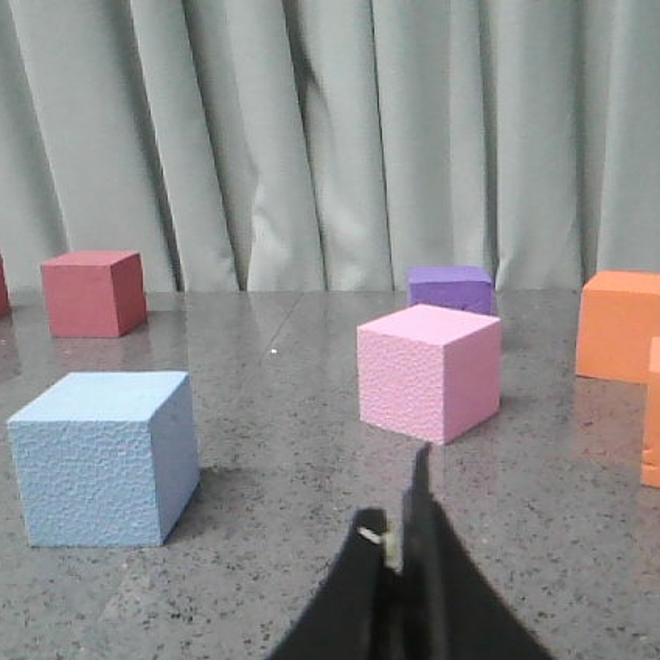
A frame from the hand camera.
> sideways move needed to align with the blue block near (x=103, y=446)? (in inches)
About 4.8 inches left.
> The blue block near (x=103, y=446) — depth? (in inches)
Its depth is about 12.7 inches.
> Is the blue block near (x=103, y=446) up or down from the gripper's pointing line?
It's down in the gripper's frame.
